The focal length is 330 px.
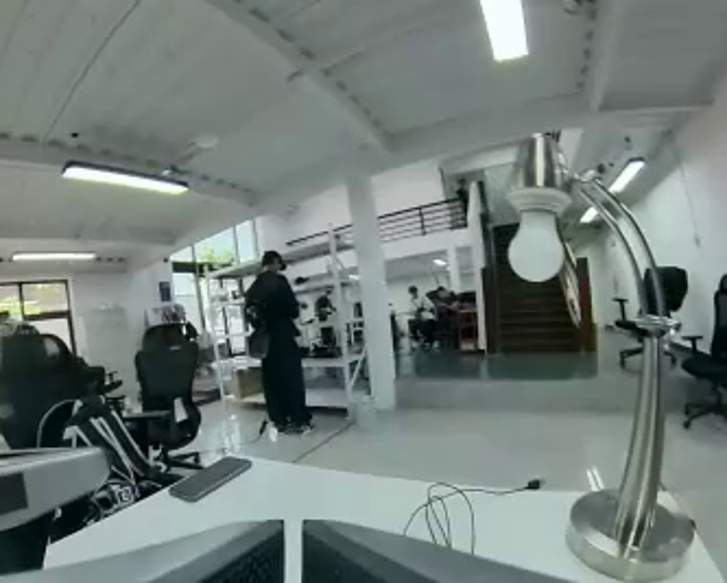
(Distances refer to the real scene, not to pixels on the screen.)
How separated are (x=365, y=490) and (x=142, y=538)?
1.180 feet

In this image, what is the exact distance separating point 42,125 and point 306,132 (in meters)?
2.386

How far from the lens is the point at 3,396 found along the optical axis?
0.732m

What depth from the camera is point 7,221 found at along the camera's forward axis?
2739 millimetres

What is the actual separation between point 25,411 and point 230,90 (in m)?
2.612

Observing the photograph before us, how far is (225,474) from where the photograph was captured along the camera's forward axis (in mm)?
524

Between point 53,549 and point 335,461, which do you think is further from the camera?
point 335,461

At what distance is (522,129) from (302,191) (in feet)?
8.273

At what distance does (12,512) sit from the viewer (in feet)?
0.271

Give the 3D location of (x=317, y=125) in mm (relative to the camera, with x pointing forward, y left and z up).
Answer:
(3204, 402, 1653)

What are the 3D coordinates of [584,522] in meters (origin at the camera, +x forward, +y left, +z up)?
(0.305, -0.272, -0.249)

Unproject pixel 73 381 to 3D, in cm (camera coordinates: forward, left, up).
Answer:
(105.2, 124.3, -34.2)

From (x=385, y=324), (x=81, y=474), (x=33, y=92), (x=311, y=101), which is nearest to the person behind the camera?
(x=81, y=474)

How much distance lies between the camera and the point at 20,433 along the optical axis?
2.380 ft

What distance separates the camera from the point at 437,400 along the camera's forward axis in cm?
365.6

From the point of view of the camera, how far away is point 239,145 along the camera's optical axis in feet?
10.513

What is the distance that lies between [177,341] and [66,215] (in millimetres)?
3170

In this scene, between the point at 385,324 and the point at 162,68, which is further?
the point at 385,324

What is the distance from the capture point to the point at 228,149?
3.235 meters

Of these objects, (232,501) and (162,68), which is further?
(162,68)

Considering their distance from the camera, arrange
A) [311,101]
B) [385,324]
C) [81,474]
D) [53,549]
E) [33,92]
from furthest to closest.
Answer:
[385,324]
[311,101]
[33,92]
[53,549]
[81,474]

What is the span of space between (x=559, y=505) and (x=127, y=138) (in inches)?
141.91

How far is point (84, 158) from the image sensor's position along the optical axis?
7.719 feet
